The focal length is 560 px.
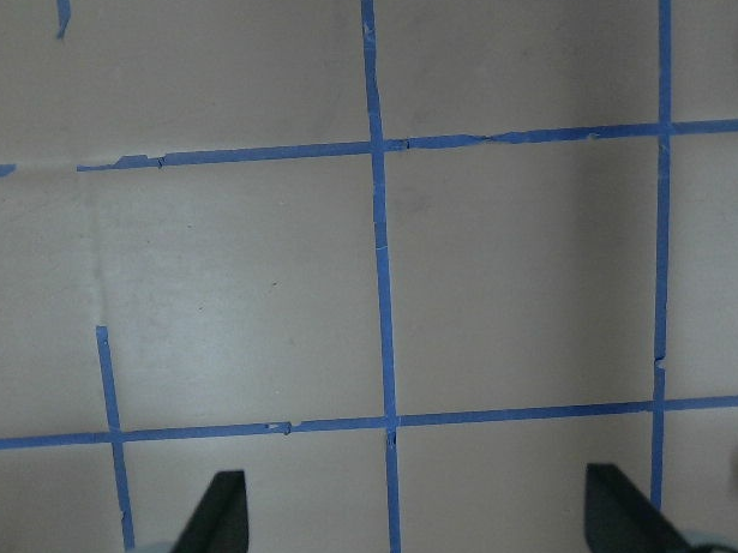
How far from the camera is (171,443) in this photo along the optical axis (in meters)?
0.500

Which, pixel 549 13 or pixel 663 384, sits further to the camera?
pixel 663 384

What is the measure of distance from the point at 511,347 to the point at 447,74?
9.28 inches

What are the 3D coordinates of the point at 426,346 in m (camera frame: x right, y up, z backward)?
(0.050, -0.061, -0.486)

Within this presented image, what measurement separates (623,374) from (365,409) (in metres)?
0.229

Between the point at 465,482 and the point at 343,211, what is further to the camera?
the point at 465,482

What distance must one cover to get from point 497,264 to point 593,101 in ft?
0.503

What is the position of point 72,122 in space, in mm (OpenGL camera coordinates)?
(-244, 127, -460)

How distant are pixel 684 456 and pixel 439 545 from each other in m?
0.236

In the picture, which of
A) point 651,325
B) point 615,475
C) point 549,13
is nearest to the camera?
point 615,475

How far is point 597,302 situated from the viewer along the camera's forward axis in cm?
48.0

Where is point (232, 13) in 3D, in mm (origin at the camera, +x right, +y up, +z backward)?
(-109, 210, -447)

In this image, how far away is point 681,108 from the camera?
0.456 meters

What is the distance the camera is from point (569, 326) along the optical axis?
48.3cm

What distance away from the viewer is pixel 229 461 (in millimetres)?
502

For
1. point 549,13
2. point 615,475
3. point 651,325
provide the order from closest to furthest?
point 615,475 → point 549,13 → point 651,325

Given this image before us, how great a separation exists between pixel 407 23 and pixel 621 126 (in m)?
0.194

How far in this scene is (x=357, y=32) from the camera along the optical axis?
449 millimetres

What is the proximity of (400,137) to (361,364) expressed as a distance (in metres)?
0.196

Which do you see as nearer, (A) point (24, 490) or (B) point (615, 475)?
(B) point (615, 475)

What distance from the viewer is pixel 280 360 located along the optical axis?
489 millimetres

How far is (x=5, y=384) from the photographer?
0.492 metres

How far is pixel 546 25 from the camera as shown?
0.448 meters
